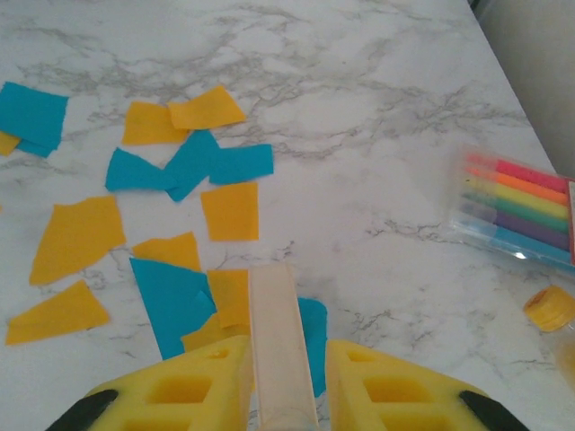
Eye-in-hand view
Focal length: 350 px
Going straight from the striped marker packet at pixel [516, 212] to the scraps at pixel [181, 296] covers 11 in.
Going straight from the spot at pixel [314, 53] to the cream brush handle at pixel [279, 332] covers 14 in.
The cream brush handle at pixel [279, 332] appears at a camera distance of 4 in.
Along the camera's viewing axis, the striped marker packet at pixel [516, 212] is 12 in out.
Of the pair the spot at pixel [201, 280] and the spot at pixel [314, 53], the one farther out is the spot at pixel [314, 53].
When the spot at pixel [297, 393] and the scraps at pixel [181, 296] are compared by distance to the camera, the closer is the spot at pixel [297, 393].
